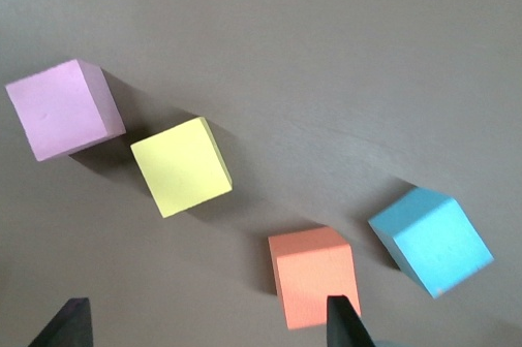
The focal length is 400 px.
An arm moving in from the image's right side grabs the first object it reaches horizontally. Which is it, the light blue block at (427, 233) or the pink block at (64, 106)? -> The light blue block.
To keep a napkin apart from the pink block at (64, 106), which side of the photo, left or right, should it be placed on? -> Right.
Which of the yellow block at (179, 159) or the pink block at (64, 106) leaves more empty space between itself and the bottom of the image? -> The pink block.
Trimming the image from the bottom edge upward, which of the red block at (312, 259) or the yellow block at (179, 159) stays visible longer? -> The yellow block.
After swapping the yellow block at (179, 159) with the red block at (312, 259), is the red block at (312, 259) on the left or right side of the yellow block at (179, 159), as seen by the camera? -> Left.
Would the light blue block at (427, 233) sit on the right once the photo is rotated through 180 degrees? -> No.
